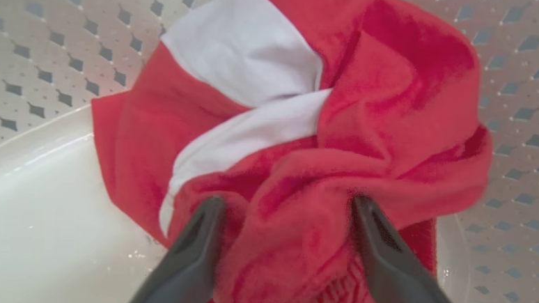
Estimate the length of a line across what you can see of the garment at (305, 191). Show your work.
Physical size ≈ 14.2 cm
Edges: (133, 218), (489, 164)
Apparent size = sqrt((489 - 133)^2 + (218 - 164)^2) = 360 px
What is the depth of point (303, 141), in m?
0.12
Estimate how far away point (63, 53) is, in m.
0.12
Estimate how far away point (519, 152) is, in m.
0.14
